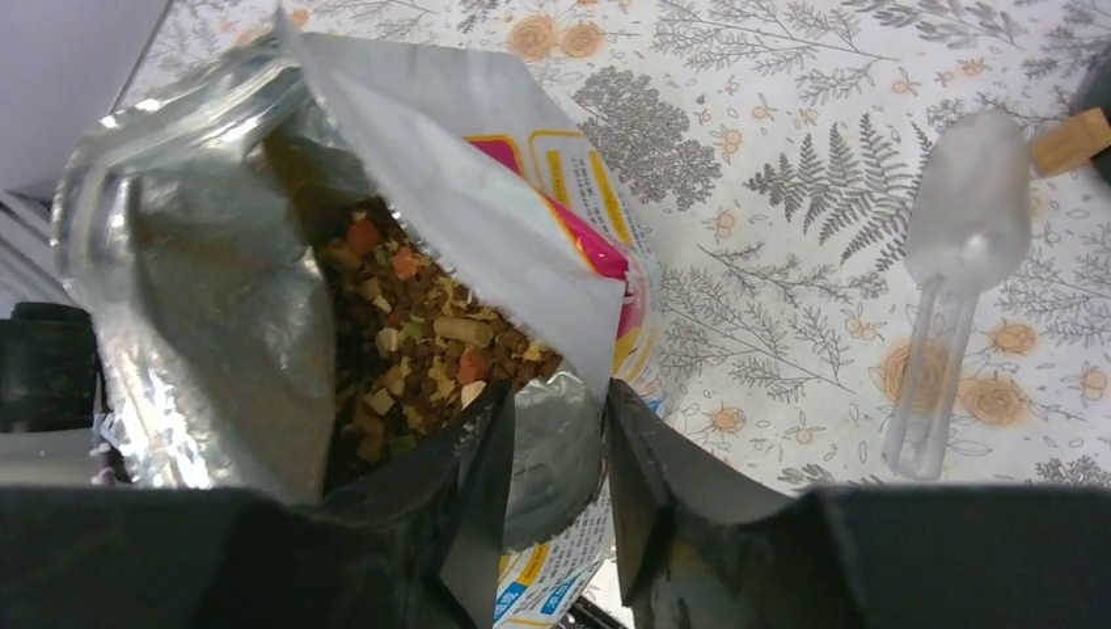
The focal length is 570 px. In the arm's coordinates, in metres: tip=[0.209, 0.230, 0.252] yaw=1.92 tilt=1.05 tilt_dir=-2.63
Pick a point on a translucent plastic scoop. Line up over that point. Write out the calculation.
Translucent plastic scoop: pixel (970, 212)
Spot straight below the gripper: (557, 390)
Gap right in the image ≈ 0.186 m
Gap up in the image ≈ 0.109 m
Image right, in the arm's axes = (cos(yaw), sin(yaw)) = (cos(1.92), sin(1.92)) = (-0.342, 0.940)
Image up, in the arm's axes = (-sin(yaw), cos(yaw)) = (-0.940, -0.342)
Move = gap right × image right + gap up × image up = 0.186 × (-0.342, 0.940) + 0.109 × (-0.940, -0.342) = (-0.166, 0.138) m
Goal = tip + move = (0.209, 0.230) + (-0.166, 0.138) = (0.043, 0.368) m
Length of the move = √((-0.166)² + 0.138²) = 0.216 m
Already lined up (within 0.02 m)? 0.216 ≥ 0.02, so no
